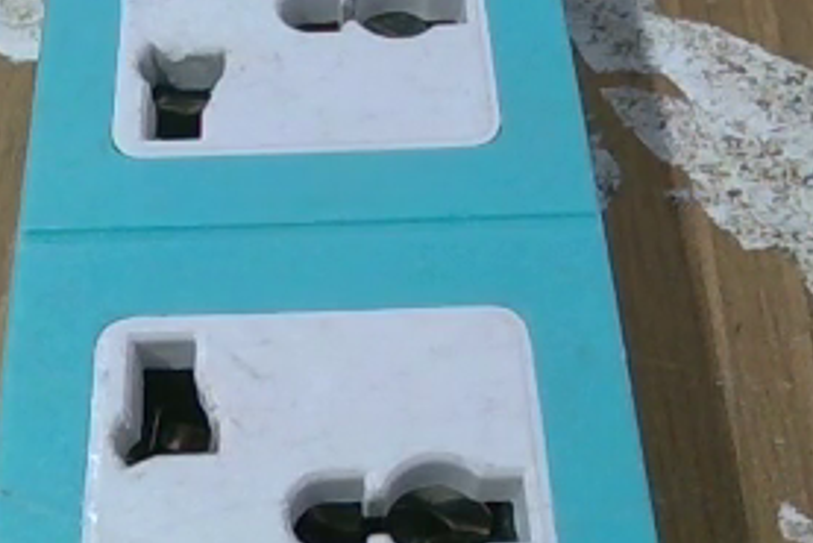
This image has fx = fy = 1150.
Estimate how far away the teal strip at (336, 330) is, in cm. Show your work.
True size ≈ 4.8 cm
Opposite edges: (7, 330), (620, 330)
Size in the image = 620 - 7 = 613 px
Depth = focal length * true size / size in the image = 1150 * 4.8 / 613 = 9.0 cm
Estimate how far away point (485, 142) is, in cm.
9.8
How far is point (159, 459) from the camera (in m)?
0.085
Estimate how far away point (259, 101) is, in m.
0.101
